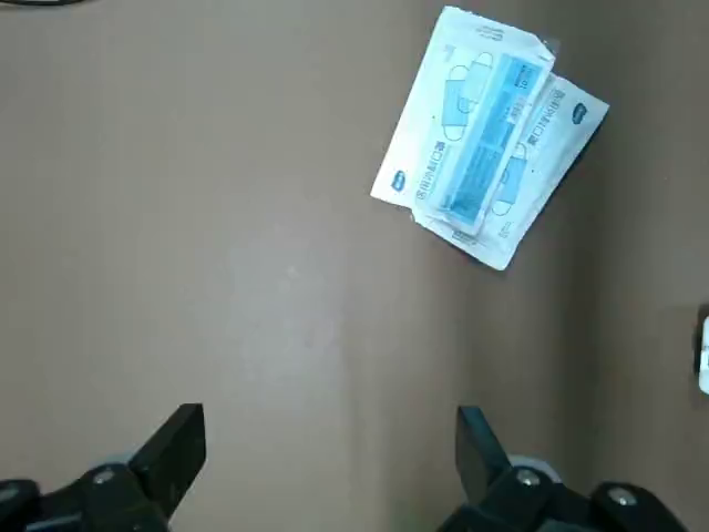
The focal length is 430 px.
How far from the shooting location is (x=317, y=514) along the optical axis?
0.655 m

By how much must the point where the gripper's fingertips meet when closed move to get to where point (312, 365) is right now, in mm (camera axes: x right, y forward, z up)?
(-53, 455, -81)

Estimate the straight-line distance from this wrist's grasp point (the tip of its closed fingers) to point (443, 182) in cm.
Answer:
43.2

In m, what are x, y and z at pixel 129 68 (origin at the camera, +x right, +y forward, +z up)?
(-0.291, 0.545, 0.261)

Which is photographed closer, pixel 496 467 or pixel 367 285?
pixel 496 467

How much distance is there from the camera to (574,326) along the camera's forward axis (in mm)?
589

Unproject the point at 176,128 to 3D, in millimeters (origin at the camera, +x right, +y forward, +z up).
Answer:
(-234, 557, 188)

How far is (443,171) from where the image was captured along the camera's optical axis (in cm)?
53.7

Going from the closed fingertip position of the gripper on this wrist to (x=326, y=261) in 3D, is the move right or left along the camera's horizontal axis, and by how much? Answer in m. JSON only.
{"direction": "left", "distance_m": 0.032}

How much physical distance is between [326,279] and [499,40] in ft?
1.209

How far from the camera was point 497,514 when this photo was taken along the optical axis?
0.260ft

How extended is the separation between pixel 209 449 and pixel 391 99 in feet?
1.839

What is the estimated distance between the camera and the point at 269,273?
0.588 metres

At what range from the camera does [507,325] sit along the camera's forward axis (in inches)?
23.28

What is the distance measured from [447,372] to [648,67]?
0.466 m

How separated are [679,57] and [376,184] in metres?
0.401

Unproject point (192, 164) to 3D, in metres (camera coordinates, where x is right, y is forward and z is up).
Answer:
(-0.217, 0.565, 0.142)

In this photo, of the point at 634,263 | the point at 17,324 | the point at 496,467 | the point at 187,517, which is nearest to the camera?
the point at 496,467

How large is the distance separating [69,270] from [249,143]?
313 millimetres

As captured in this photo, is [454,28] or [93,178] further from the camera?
[93,178]

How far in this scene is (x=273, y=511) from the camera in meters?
0.657

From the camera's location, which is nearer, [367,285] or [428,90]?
[428,90]

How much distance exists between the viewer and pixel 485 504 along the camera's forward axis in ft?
0.277

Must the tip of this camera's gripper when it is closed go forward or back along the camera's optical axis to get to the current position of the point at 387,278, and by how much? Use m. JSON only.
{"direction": "forward", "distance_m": 0.429}

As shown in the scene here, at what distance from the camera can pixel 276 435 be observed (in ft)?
2.075

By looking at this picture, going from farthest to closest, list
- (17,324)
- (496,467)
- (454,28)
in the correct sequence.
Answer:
(17,324) → (454,28) → (496,467)

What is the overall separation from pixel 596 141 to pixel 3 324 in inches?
33.53
